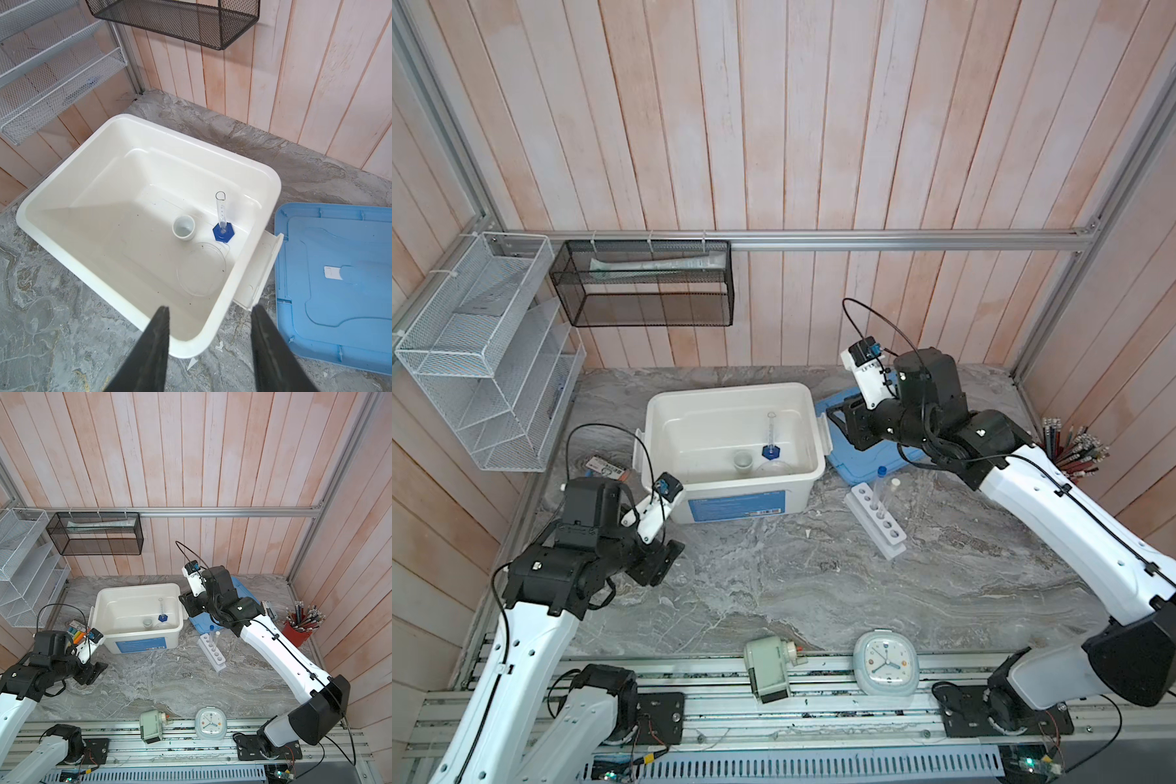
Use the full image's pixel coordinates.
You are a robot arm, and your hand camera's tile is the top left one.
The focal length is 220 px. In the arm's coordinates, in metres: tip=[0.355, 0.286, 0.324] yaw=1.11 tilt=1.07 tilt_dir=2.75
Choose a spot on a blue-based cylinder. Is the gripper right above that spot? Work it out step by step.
Blue-based cylinder: pixel (221, 221)
Spot straight below the gripper: (231, 342)
Gap right in the picture ≈ -0.005 m
Gap up in the picture ≈ 0.173 m
Picture right, in the arm's axes = (cos(yaw), sin(yaw)) = (cos(1.11), sin(1.11)) = (0.445, 0.896)
Picture up, in the arm's axes = (-sin(yaw), cos(yaw)) = (-0.896, 0.445)
Move = gap right × picture right + gap up × picture up = -0.005 × (0.445, 0.896) + 0.173 × (-0.896, 0.445) = (-0.157, 0.073) m
Goal = tip + move = (0.355, 0.286) + (-0.157, 0.073) = (0.198, 0.359) m
Length of the move = √((-0.157)² + 0.073²) = 0.173 m
Lined up (within 0.02 m)? 0.173 ≥ 0.02, so no
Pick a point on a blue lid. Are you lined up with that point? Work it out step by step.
Blue lid: pixel (387, 271)
Spot straight below the gripper: (231, 342)
Gap right in the picture ≈ 0.269 m
Gap up in the picture ≈ 0.091 m
Picture right, in the arm's axes = (cos(yaw), sin(yaw)) = (cos(1.11), sin(1.11)) = (0.445, 0.896)
Picture up, in the arm's axes = (-sin(yaw), cos(yaw)) = (-0.896, 0.445)
Move = gap right × picture right + gap up × picture up = 0.269 × (0.445, 0.896) + 0.091 × (-0.896, 0.445) = (0.038, 0.282) m
Goal = tip + move = (0.355, 0.286) + (0.038, 0.282) = (0.393, 0.568) m
Length of the move = √(0.038² + 0.282²) = 0.285 m
Lined up (within 0.02 m)? 0.285 ≥ 0.02, so no
